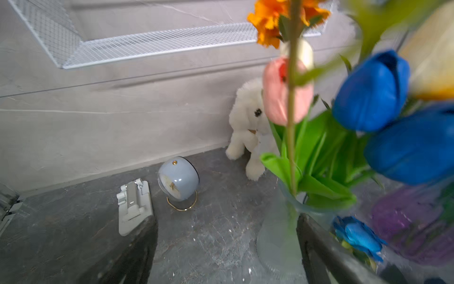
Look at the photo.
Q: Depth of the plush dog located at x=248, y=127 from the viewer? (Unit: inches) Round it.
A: Looks like 14 inches.
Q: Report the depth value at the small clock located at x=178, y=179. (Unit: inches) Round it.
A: Estimated at 12 inches.
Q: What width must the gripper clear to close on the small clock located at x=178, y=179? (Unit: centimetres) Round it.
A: About 8 centimetres.
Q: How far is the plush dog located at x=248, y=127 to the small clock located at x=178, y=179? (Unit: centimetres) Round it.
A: Estimated: 18 centimetres.
